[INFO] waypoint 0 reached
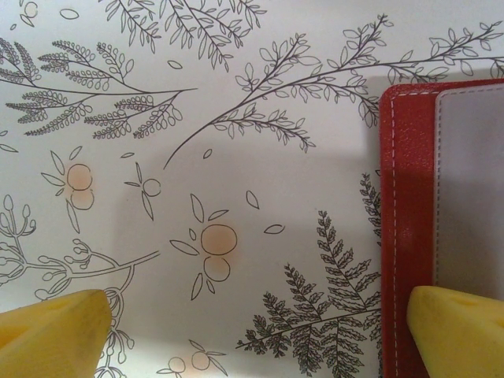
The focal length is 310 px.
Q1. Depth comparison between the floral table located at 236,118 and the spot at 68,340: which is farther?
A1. The floral table located at 236,118

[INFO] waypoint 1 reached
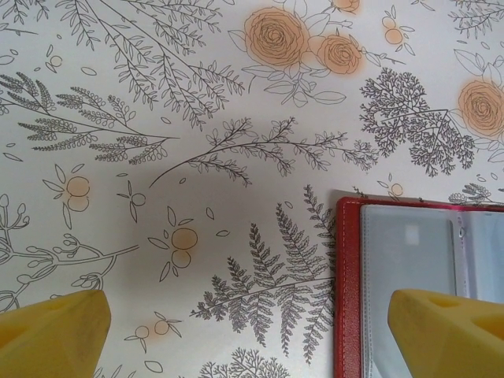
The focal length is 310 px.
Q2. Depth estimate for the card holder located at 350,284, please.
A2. Approx. 0.162 metres

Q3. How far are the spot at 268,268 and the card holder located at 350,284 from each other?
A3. Approx. 0.045 metres

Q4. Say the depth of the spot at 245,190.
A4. Approx. 0.165 metres

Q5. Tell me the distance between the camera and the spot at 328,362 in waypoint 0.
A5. Approx. 0.100 metres

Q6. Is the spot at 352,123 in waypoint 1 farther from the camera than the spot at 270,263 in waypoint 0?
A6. Yep

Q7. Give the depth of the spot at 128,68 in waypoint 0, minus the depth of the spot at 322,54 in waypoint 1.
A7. -0.077 metres

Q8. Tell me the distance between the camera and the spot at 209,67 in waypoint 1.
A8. Approx. 0.173 metres

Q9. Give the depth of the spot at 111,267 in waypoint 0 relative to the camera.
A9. Approx. 0.112 metres

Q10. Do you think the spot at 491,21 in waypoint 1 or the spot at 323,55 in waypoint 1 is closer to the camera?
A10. The spot at 323,55 in waypoint 1

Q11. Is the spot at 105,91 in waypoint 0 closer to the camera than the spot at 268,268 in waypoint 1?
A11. Yep

